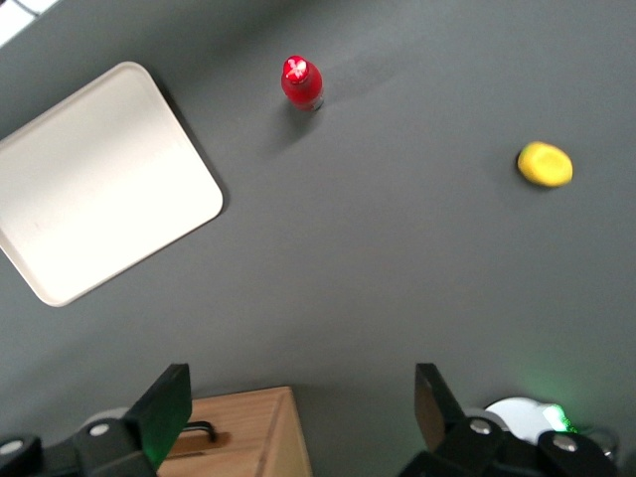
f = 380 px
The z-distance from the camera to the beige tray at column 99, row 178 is 63.1 centimeters.
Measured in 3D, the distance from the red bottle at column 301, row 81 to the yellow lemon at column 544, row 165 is 39.0 centimeters.
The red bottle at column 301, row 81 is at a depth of 42.6 centimeters.
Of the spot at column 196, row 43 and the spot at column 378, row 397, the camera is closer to the spot at column 196, row 43.
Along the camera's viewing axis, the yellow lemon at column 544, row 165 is 57.1 centimeters out.
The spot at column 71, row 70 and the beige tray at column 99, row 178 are 17.1 centimeters apart.
